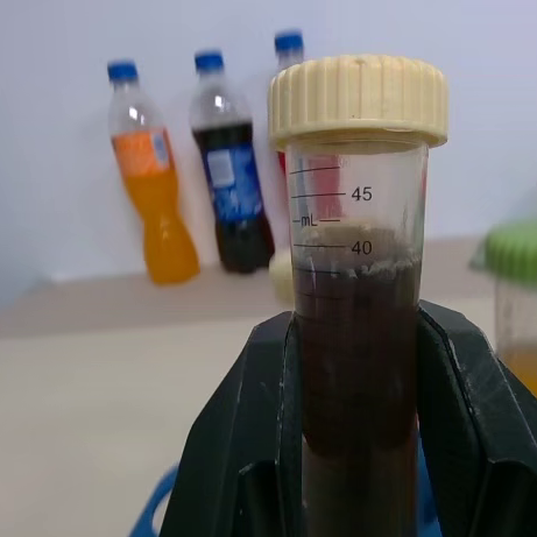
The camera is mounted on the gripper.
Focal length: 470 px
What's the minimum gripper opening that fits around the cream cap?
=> 0.5 in
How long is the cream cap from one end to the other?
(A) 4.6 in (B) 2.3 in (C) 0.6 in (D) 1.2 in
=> D
